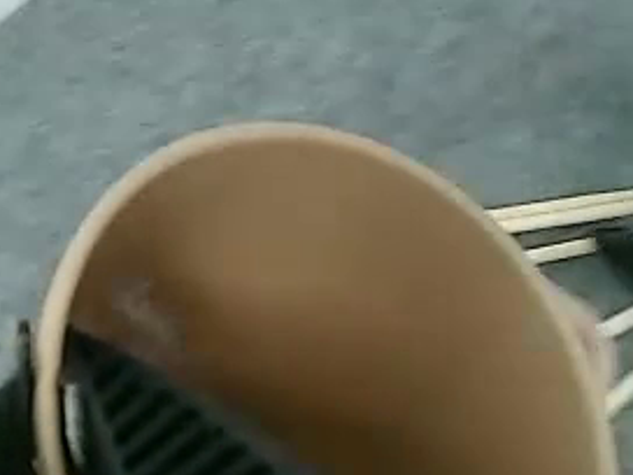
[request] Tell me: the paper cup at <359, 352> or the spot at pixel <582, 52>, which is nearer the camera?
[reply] The paper cup at <359, 352>
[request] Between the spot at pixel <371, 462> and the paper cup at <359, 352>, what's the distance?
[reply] 1.8 centimetres
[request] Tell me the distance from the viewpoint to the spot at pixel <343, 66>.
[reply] 51.1 centimetres
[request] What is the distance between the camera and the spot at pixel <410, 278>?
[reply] 17.2 centimetres
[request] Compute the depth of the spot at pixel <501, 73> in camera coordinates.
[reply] 48.9 centimetres
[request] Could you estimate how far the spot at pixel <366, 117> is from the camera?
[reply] 48.9 centimetres
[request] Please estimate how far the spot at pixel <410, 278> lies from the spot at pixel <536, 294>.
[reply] 2.1 centimetres
